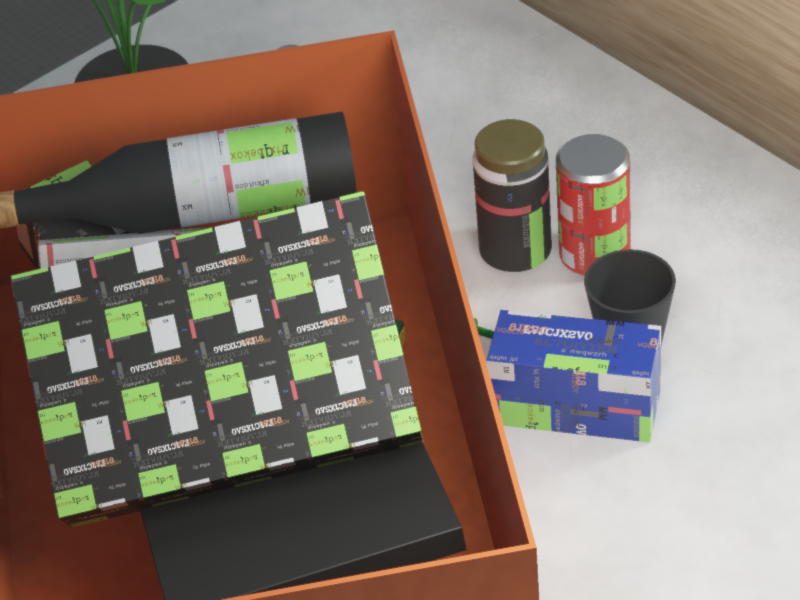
3 meters: is the surface at (306,475) farther than that from the camera? (Y/N)

N

Camera-to-jar at (512,195) range? Use a full sentence.

Looking through the camera, the jar at (512,195) is about 2.01 meters away.

Between the cup at (630,288) and the surface at (491,33), which is further from where the shot was taken? Use a full sentence.

Comparing how far the surface at (491,33) and the cup at (630,288) are from the camera, the farther is the surface at (491,33).

